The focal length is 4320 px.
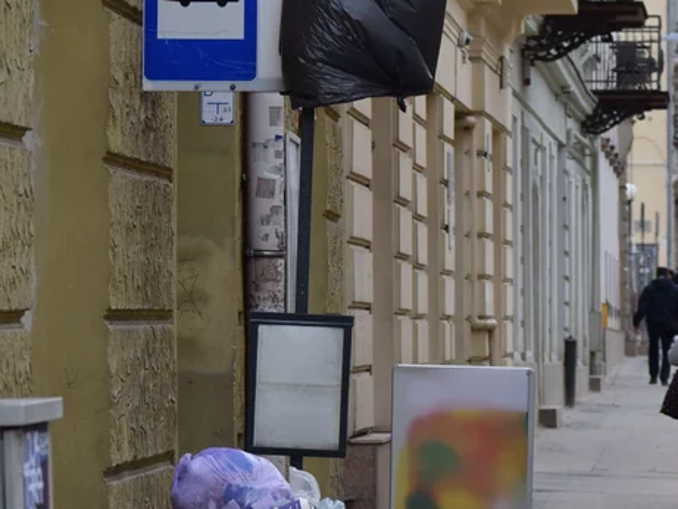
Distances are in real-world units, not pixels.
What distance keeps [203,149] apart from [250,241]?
42 centimetres

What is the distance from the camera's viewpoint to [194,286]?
1750 centimetres

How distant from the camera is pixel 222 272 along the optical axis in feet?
57.5

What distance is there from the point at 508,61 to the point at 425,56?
33.0 m

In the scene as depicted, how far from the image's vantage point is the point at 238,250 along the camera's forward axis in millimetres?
17939

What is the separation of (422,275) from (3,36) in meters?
22.8

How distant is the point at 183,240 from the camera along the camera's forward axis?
17573 mm

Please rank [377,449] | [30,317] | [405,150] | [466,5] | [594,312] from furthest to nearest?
[594,312] > [466,5] > [405,150] > [377,449] > [30,317]

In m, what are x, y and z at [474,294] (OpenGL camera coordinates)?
(1.35, -0.40, -43.01)

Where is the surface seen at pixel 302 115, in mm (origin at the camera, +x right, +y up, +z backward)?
(-119, 450, -14008)

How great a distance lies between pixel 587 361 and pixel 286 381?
5702 cm

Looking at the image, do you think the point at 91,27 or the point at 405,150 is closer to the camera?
the point at 91,27

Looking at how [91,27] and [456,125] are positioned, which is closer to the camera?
[91,27]

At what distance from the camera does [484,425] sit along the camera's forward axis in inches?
881

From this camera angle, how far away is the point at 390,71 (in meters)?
14.1

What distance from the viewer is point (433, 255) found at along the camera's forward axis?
35.9m

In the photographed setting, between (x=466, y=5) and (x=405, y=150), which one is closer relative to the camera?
(x=405, y=150)

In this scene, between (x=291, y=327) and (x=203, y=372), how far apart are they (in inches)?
124

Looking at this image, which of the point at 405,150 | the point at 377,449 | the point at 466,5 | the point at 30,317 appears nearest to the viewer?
the point at 30,317

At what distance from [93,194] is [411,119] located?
17.8 meters

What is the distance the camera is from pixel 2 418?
7.95 m

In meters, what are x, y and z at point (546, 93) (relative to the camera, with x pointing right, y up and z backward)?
(2.92, 2.27, -60.97)

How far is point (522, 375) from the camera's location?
22497 millimetres
